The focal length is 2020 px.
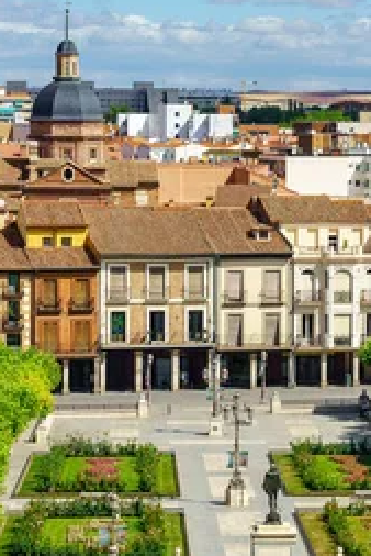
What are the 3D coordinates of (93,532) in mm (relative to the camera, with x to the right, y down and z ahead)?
(-3129, 8670, 69269)

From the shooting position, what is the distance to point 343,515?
235 feet

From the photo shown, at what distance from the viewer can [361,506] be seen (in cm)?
7355

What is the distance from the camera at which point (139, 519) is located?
237 ft

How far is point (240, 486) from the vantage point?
76.3 metres

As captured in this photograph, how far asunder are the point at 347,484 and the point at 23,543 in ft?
57.7

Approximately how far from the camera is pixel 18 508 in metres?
74.9

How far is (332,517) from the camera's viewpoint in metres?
70.9

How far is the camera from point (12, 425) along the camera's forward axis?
7551cm

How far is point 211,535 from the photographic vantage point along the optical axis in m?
70.4

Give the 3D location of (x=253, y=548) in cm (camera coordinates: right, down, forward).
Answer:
(186, 738, 5542)

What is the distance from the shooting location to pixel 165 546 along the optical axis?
221ft

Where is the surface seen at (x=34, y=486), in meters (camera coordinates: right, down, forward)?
(-5.85, 8.08, 78.91)
